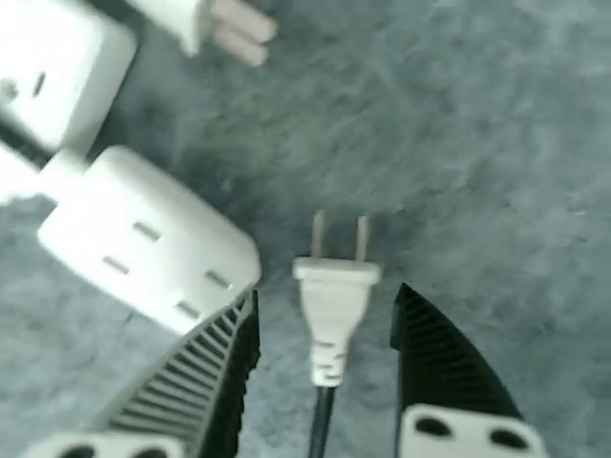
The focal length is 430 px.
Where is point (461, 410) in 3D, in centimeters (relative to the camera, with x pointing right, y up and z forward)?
(2.8, -3.2, 7.7)

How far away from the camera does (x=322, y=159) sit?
0.12m

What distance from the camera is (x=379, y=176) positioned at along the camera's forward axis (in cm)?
12.2

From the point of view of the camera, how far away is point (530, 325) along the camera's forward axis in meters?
0.14

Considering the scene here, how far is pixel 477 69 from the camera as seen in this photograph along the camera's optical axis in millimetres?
114

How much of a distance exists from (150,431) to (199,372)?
17 millimetres

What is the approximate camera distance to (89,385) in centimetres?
14.0

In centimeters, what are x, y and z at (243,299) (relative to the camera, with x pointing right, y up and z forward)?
(-1.7, -1.9, 11.9)

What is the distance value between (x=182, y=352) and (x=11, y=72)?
7.5 cm

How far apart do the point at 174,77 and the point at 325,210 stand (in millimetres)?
54

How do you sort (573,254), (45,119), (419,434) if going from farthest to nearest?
1. (573,254)
2. (45,119)
3. (419,434)

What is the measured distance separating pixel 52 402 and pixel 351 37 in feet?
0.48

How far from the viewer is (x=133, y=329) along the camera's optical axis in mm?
134

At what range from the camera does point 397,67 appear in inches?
4.50

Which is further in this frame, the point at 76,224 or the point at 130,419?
the point at 76,224

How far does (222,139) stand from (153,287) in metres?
0.04

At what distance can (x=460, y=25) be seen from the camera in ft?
0.37

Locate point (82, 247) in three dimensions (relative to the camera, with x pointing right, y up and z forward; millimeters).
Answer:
(-56, -4, 109)

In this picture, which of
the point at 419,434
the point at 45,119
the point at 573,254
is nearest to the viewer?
the point at 419,434

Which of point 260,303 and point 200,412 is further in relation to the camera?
point 260,303

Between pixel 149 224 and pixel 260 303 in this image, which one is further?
pixel 260 303

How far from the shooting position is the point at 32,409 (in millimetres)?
142

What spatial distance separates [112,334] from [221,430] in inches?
2.63
